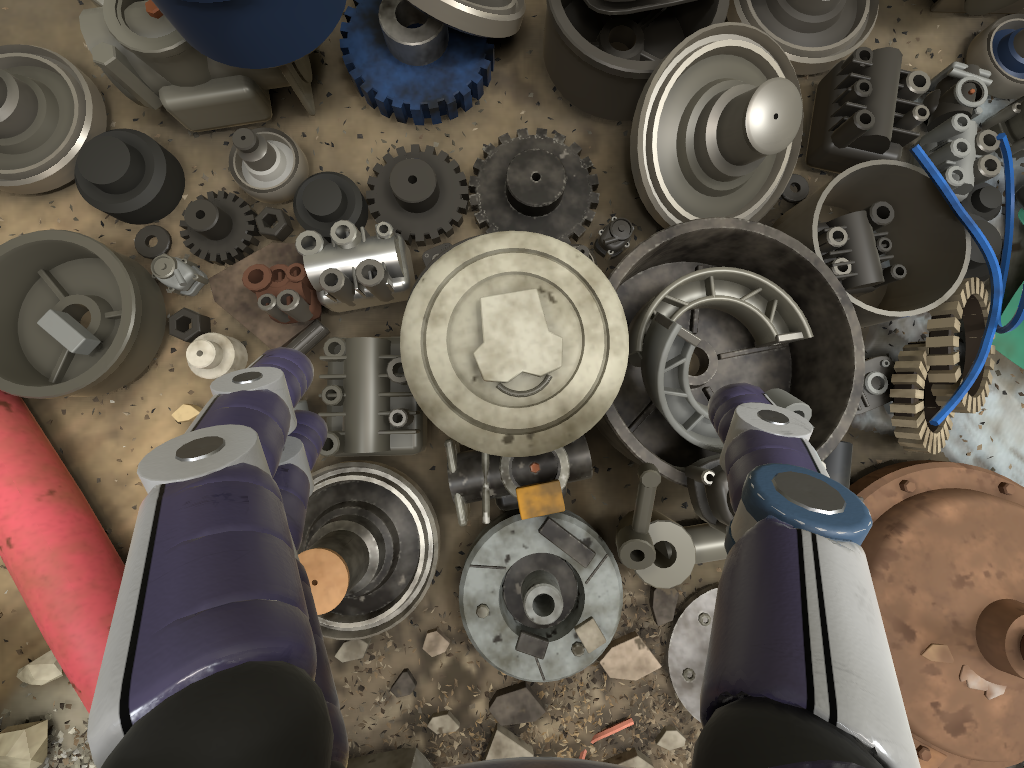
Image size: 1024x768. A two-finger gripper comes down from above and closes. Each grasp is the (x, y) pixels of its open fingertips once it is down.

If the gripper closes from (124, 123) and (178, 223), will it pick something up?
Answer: Yes

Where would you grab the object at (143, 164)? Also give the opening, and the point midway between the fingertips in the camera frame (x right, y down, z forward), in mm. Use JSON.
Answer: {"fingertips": [[74, 198], [195, 158]], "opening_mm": 83, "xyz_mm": [-256, -140, 254]}

